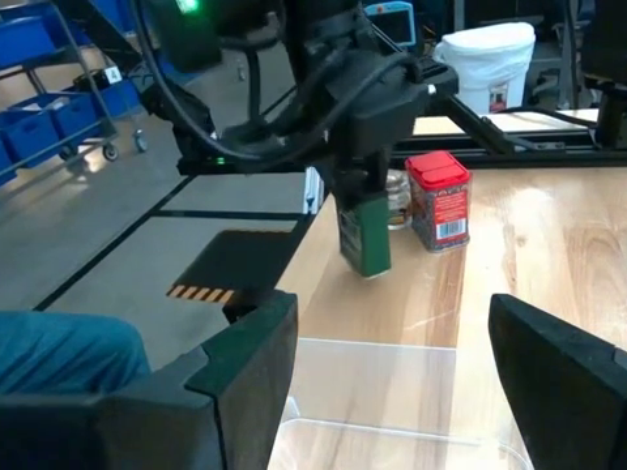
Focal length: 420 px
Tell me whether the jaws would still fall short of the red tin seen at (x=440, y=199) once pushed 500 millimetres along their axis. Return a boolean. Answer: false
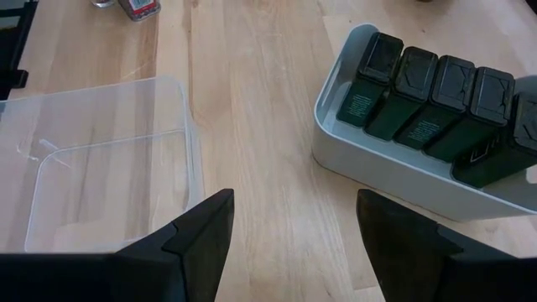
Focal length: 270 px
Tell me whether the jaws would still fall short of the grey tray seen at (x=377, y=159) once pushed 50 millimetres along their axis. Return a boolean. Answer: true
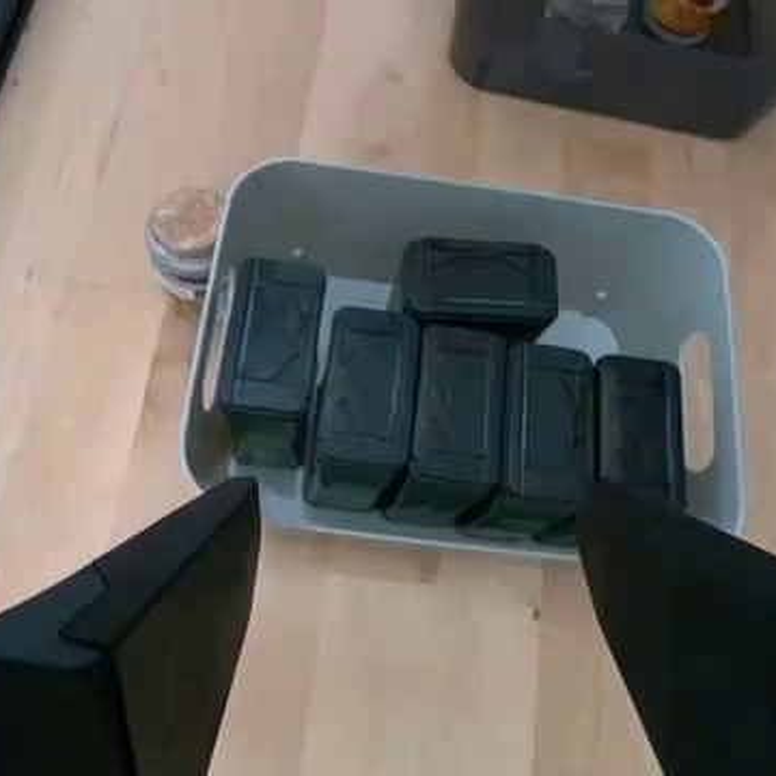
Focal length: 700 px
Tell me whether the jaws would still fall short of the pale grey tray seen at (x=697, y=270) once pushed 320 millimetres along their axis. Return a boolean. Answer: false
